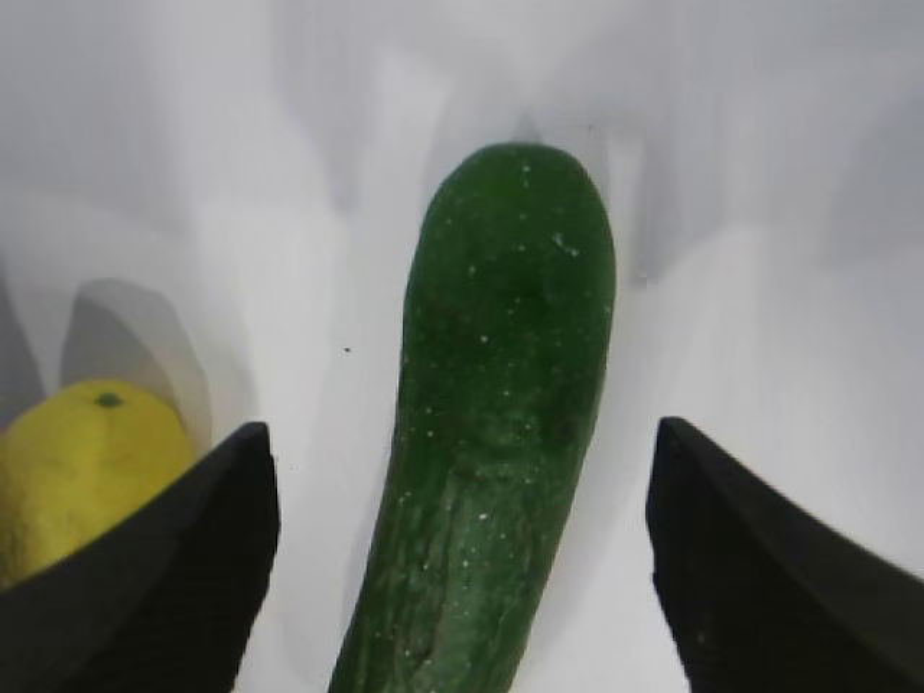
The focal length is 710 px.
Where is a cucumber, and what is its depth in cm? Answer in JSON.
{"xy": [498, 433], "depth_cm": 13.5}
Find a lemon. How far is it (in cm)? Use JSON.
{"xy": [80, 469], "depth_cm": 16.7}
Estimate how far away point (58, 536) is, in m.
0.165
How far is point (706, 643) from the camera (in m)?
0.096
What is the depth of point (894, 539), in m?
0.162
